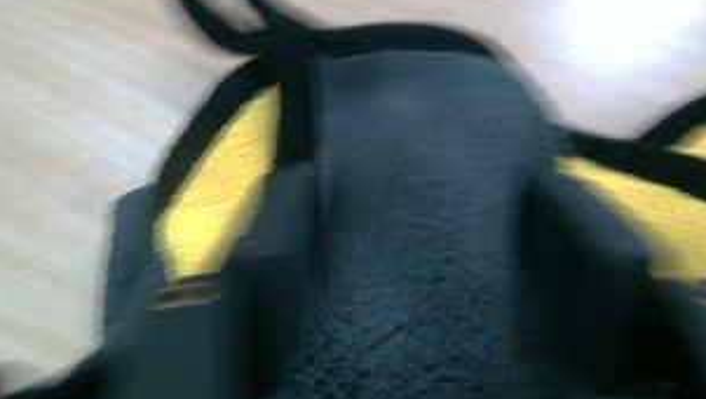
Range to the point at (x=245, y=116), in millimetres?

About 131 millimetres

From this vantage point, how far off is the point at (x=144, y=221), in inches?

About 4.9 inches

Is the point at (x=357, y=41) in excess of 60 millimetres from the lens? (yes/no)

Yes

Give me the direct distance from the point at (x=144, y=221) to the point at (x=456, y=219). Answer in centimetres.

About 7.6 centimetres

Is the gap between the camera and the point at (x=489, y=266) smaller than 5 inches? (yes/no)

Yes

